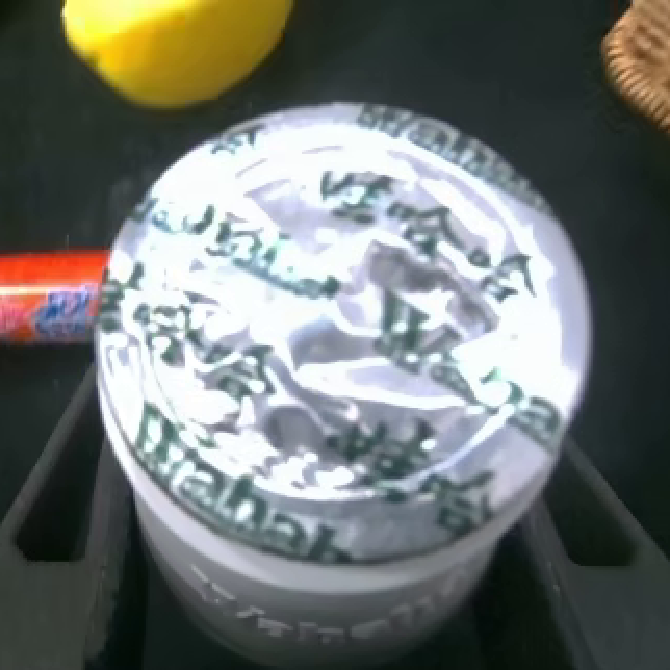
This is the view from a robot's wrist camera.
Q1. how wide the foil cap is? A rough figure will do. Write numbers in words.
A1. fifty millimetres

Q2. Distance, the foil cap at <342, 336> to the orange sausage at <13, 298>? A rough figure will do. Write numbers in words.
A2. one hundred seventy-three millimetres

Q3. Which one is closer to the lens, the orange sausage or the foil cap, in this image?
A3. the foil cap

